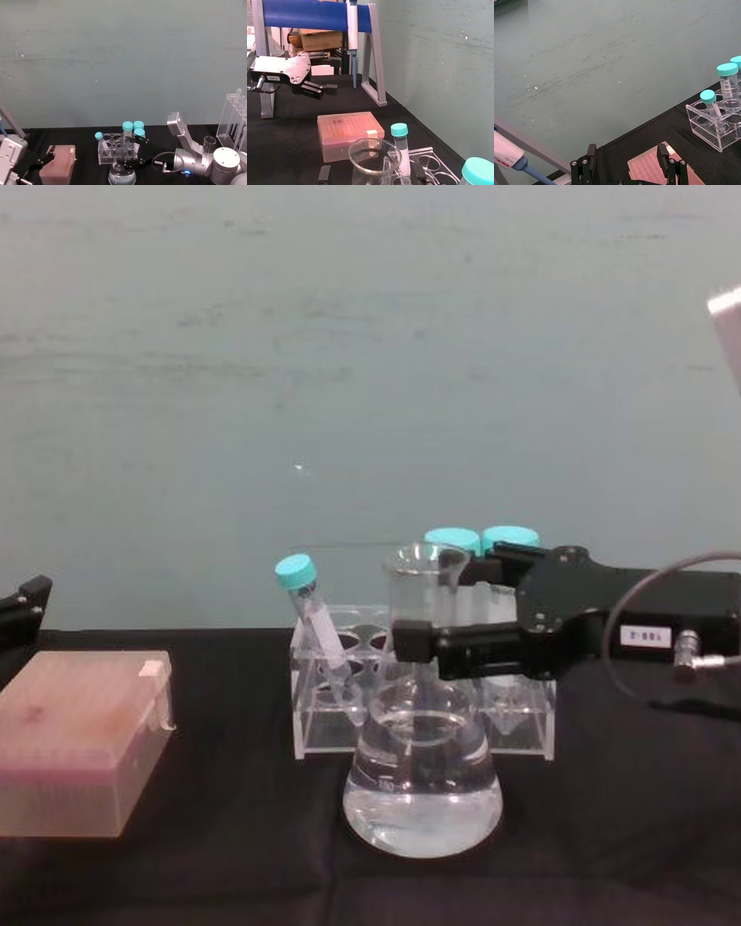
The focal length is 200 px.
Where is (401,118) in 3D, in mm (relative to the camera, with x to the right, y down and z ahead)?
(84, 70, 532)

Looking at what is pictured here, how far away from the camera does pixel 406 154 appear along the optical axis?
10.29 inches

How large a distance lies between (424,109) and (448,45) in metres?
0.306

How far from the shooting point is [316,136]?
419mm

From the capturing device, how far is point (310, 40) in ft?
5.926

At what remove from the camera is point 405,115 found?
554mm

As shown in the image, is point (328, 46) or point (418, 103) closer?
point (418, 103)

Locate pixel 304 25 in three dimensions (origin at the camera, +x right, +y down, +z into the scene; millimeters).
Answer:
(-158, -161, 479)

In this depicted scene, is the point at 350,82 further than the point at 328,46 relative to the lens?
No

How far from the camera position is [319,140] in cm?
40.6

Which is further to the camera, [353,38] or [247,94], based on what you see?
[247,94]

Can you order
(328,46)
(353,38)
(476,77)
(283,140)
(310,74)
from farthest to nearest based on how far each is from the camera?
(328,46)
(476,77)
(353,38)
(283,140)
(310,74)

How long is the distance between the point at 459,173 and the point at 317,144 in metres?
0.276

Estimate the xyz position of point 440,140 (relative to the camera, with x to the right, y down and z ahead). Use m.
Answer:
(0.160, 0.110, 0.455)

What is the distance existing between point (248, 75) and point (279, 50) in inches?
40.67

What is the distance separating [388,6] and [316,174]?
3.521 ft

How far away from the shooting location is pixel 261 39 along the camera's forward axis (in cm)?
43.6

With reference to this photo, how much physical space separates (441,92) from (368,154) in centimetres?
71.0

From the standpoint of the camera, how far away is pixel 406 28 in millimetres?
1012

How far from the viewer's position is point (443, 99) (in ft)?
2.665

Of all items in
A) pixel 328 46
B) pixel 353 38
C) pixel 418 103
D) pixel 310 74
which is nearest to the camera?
pixel 310 74

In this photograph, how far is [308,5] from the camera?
0.471 meters

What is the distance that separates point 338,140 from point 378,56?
30.0 centimetres
